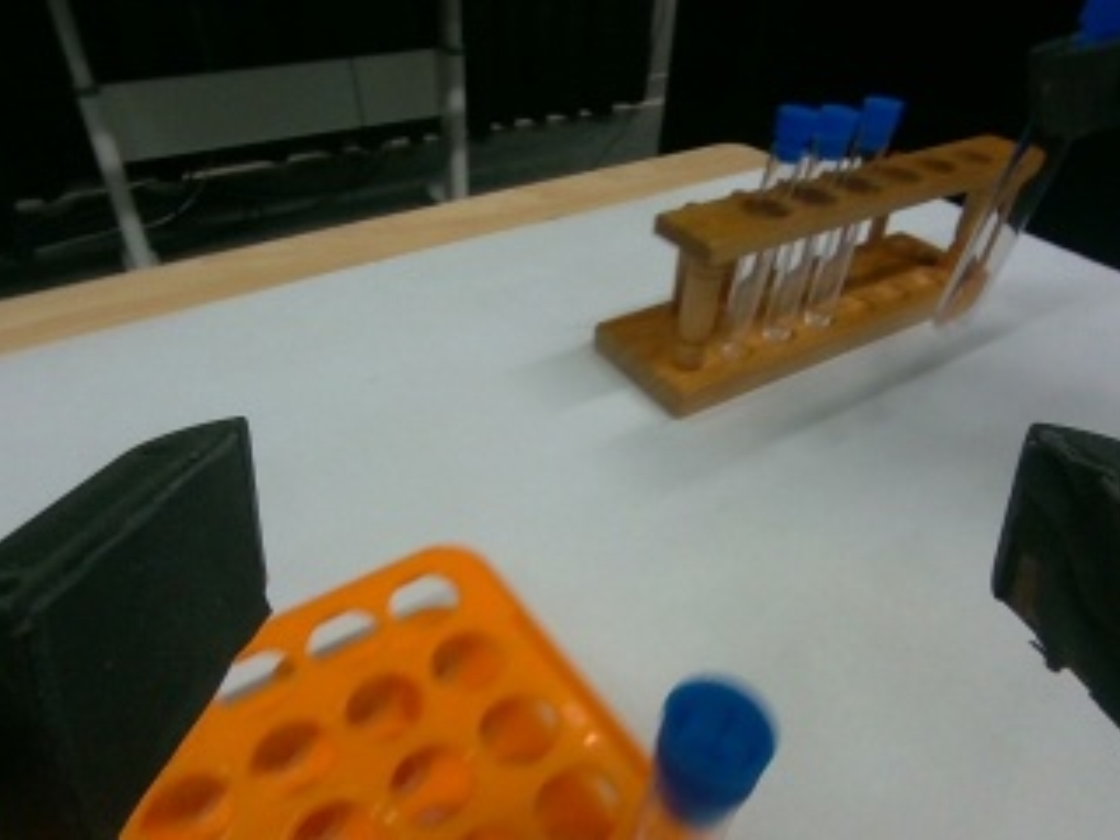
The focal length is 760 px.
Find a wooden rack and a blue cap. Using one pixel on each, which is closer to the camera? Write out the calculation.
Wooden rack: pixel (663, 341), depth ≈ 37.0 cm
Blue cap: pixel (719, 743), depth ≈ 10.6 cm
Compare the depths: 10.6 < 37.0
Answer: blue cap
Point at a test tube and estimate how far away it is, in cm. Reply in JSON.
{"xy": [789, 127], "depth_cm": 30.4}
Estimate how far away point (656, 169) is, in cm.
64.1
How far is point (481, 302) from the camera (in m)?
0.419
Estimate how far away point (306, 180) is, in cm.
207.6
